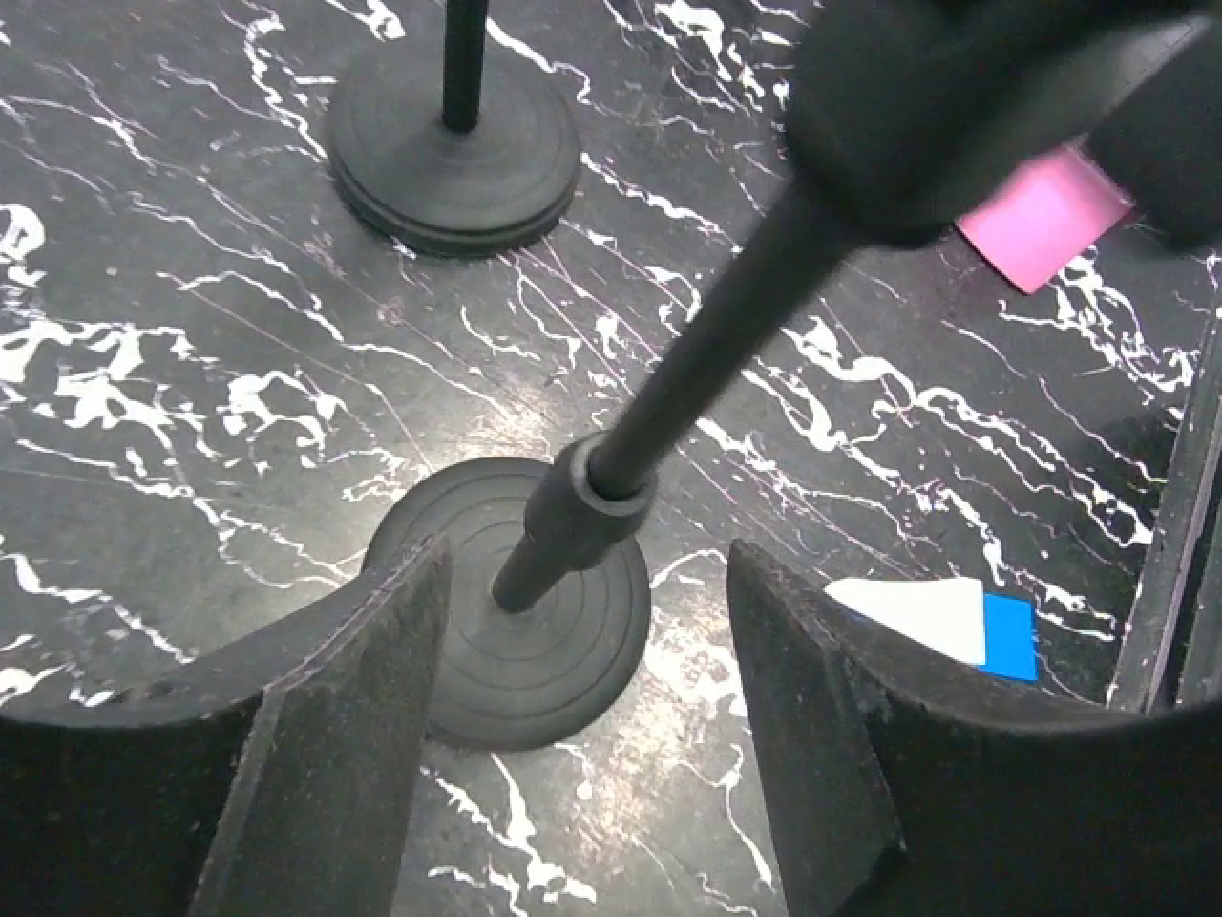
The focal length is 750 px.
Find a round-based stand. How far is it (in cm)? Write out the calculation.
Pixel: (531, 677)
Edge pixels: (465, 463), (572, 735)
Apparent size = sqrt((572 - 465)**2 + (735 - 463)**2) = 292 px
Real size ~ 11.2 cm
Depth = focal length * real size / apparent size = 750 * 11.2 / 292 = 28.8 cm
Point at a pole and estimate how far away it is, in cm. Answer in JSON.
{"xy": [461, 94], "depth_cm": 31.0}
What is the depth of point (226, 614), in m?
0.26
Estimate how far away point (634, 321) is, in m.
0.34
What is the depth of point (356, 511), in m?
0.28
